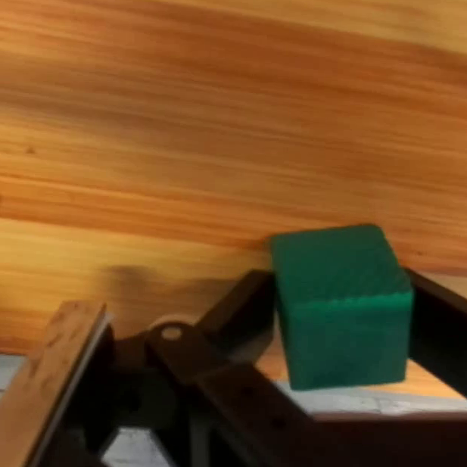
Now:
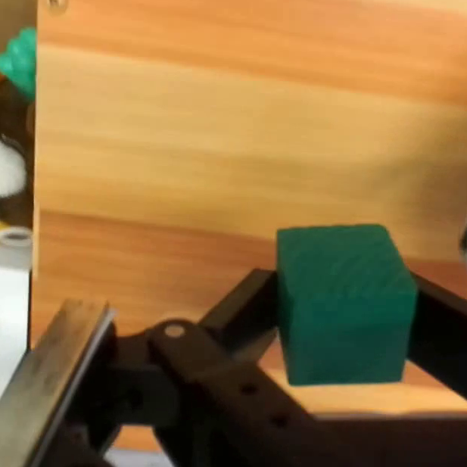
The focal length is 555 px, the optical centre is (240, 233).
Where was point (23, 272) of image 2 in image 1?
out of view
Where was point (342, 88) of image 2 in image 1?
out of view
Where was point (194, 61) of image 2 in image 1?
out of view
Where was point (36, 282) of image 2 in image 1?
out of view
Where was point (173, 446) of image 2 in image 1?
on the gripper
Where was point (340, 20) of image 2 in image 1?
out of view
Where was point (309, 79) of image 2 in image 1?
out of view
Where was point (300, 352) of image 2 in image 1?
on the gripper
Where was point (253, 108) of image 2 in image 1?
out of view
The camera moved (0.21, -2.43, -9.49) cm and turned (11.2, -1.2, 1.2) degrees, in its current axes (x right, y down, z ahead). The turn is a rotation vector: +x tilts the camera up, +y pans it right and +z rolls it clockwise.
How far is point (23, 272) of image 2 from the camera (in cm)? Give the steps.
In image 1: out of view, so can't triangulate
Estimated depth ≈ 23.2 cm
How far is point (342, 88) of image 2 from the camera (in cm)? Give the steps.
In image 1: out of view, so can't triangulate
Estimated depth ≈ 20.3 cm
